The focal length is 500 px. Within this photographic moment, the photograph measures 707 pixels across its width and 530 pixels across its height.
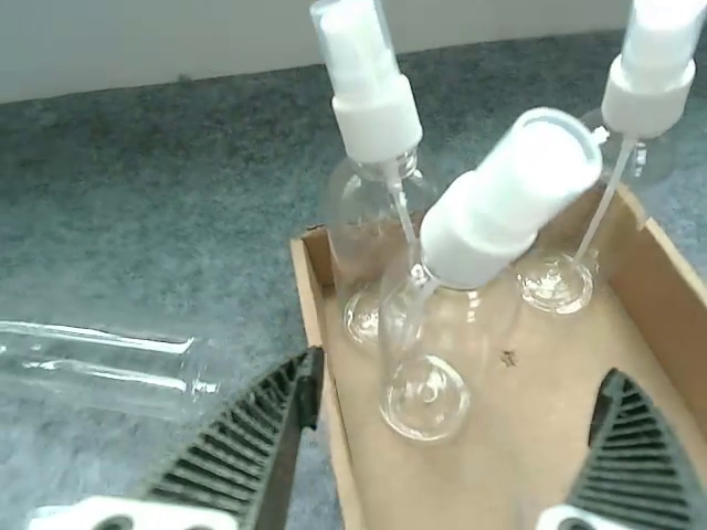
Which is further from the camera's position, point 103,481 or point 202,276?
point 202,276

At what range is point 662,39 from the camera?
133 millimetres

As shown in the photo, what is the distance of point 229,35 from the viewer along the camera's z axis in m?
0.34

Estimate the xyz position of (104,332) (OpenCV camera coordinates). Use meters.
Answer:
(-0.123, 0.032, 0.236)

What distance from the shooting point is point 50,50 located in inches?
12.73

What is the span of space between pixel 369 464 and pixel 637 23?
17.4 cm

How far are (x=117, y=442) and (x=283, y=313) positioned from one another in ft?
0.28

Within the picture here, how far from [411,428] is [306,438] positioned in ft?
0.14

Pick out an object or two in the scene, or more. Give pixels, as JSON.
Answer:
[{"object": "leaning bottle", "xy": [442, 332]}]

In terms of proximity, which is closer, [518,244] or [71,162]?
[518,244]

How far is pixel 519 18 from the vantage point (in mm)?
363

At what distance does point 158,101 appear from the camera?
13.37 inches

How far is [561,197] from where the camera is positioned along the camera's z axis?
89 millimetres

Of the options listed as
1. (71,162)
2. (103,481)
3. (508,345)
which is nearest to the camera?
(103,481)

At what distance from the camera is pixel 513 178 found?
90mm

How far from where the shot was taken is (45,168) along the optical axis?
30.3 centimetres

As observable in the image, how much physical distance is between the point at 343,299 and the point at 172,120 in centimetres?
18.3

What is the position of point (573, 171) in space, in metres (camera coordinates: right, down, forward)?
(0.037, -0.017, 0.088)
